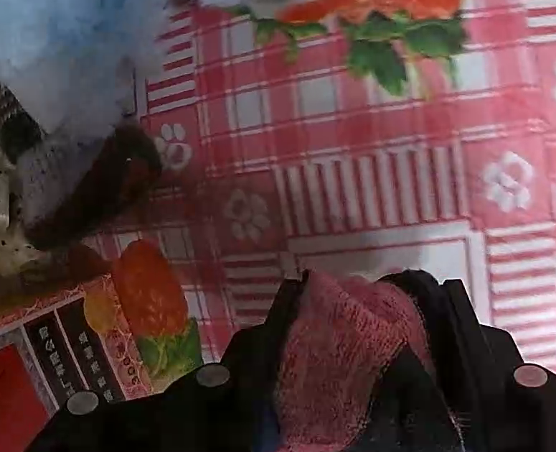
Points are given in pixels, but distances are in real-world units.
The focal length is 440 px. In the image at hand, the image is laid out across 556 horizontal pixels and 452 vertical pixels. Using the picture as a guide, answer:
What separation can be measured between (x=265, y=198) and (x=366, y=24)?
59 millimetres

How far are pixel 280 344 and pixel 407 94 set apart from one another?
0.072m

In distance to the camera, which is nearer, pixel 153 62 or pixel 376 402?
pixel 376 402

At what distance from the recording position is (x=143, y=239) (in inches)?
6.09

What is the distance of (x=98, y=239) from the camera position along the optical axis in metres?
0.164

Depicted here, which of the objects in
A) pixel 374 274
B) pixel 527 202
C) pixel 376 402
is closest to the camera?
pixel 376 402

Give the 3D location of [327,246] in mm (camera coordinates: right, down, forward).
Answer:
(14, 6, 129)

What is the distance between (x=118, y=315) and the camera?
0.530 feet

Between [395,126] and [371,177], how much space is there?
16 mm

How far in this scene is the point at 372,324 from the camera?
9.6cm

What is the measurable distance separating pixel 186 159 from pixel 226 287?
0.043 meters

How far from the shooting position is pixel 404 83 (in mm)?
111

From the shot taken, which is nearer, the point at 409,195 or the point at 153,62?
the point at 409,195

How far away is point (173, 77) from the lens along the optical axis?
5.43 inches

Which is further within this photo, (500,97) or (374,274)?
(374,274)

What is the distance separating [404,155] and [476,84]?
2.8 cm

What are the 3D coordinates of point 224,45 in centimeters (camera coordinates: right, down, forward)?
(-1.8, -5.5, 12.9)

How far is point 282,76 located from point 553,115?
0.255 ft

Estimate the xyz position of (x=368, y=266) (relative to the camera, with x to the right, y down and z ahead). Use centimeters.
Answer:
(2.6, 1.2, 12.6)

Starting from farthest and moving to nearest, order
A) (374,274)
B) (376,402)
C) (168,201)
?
(168,201)
(374,274)
(376,402)

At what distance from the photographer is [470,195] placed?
0.363 feet

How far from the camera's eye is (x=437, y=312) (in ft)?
0.331

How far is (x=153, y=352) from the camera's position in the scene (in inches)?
6.47
